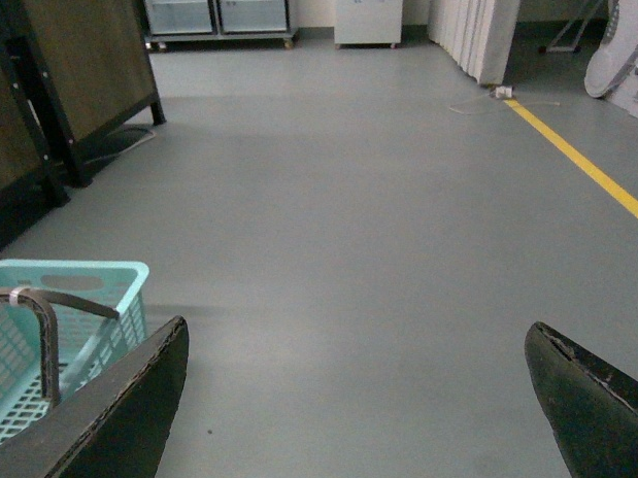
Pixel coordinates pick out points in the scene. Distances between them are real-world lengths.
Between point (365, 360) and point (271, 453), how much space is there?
0.772ft

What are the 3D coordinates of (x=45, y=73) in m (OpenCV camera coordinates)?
(-0.785, -0.476, 1.179)

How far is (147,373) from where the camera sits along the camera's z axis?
78 mm

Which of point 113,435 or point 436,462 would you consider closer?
point 113,435

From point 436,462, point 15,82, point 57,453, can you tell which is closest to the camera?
point 57,453

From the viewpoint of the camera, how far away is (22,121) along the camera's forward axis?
1.132 metres

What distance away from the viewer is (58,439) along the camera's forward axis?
0.062 metres

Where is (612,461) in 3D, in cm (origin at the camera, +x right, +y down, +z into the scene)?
(5.3, 4.0, 7.3)

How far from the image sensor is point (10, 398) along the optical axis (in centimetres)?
67.7

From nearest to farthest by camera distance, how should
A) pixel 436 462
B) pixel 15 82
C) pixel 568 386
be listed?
pixel 568 386, pixel 436 462, pixel 15 82

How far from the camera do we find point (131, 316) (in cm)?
63.0

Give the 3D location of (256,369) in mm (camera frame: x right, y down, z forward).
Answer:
(-116, 242, 759)

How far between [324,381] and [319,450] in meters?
0.125

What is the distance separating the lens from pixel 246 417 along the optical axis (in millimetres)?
682

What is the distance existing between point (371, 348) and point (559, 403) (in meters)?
0.725

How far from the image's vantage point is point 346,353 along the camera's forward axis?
2.561 ft

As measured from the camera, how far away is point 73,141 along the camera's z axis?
1.305 meters

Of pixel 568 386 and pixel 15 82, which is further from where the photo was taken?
pixel 15 82

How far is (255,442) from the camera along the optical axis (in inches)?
25.47

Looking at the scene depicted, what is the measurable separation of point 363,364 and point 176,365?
709mm

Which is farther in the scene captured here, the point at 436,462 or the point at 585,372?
the point at 436,462

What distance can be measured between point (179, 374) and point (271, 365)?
27.82 inches

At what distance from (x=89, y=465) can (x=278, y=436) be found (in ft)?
2.146
